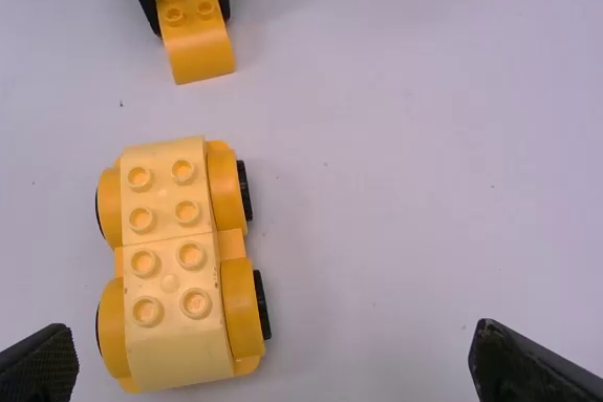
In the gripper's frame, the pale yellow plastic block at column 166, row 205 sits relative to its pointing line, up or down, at 0.5 cm up.
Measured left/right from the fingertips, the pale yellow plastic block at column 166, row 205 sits 3.8 cm left.
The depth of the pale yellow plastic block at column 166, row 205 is 14.7 cm.
